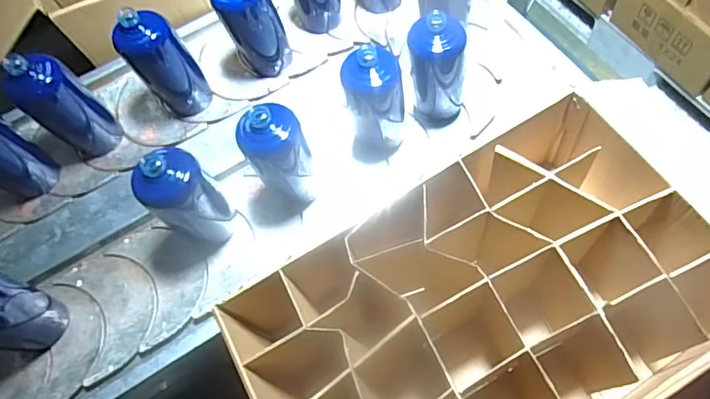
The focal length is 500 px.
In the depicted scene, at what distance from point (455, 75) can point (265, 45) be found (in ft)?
1.067

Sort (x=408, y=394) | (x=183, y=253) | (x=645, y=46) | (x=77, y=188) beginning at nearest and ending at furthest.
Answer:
(x=408, y=394) → (x=183, y=253) → (x=77, y=188) → (x=645, y=46)

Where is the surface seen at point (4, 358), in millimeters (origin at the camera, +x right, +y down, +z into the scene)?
(-458, 211, 736)

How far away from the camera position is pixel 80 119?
0.834 meters

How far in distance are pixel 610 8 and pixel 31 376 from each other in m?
1.627

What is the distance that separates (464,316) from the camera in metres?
0.712

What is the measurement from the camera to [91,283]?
780mm

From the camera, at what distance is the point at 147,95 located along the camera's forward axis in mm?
924

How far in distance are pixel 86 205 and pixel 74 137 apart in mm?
111

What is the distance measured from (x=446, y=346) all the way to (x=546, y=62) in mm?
488

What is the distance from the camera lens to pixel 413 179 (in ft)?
2.577

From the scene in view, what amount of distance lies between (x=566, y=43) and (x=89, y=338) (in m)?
1.617

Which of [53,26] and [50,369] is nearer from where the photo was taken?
[50,369]

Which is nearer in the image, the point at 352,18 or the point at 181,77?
the point at 181,77

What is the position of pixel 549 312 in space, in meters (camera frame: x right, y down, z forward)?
(0.279, 0.160, 0.686)

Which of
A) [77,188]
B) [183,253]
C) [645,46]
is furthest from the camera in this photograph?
[645,46]

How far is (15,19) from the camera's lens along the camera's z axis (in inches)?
36.30

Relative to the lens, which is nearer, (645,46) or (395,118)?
(395,118)

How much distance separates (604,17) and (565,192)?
3.822 ft

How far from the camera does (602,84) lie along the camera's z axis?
0.749m

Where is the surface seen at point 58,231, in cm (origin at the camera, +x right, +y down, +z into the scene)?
(-42.9, 4.7, 80.6)

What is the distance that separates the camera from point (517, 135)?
2.449 feet

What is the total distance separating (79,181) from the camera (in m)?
0.861
